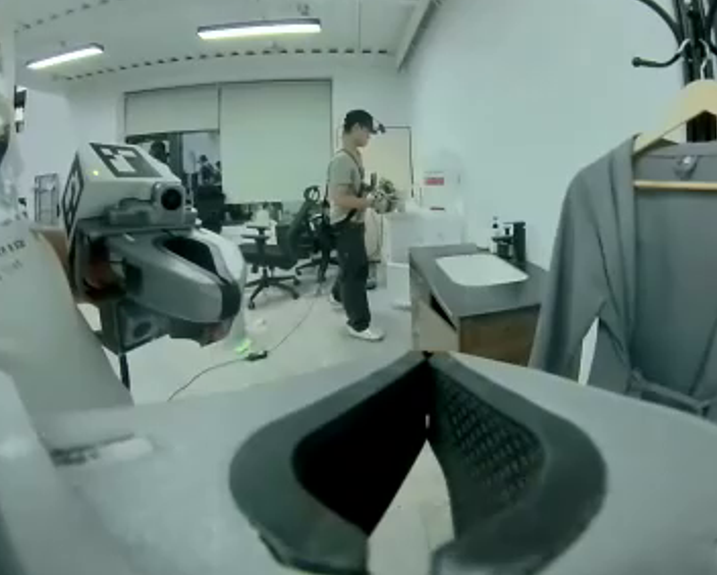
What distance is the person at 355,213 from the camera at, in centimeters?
199.8 centimeters.
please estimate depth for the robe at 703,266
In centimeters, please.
27.0 centimeters.
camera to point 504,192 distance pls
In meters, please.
1.358 meters.
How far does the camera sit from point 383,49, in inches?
134.0 inches.
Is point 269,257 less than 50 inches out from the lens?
No.
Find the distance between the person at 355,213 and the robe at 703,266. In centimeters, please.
186.4 centimeters.
